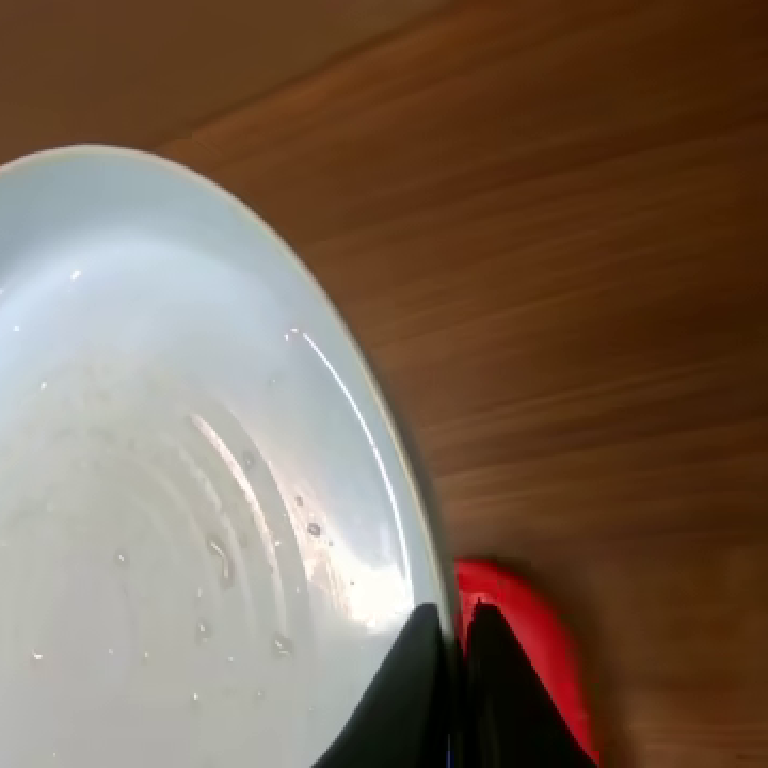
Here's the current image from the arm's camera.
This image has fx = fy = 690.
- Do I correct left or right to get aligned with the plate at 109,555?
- Left
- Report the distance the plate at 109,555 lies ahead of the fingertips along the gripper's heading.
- 1.6 inches
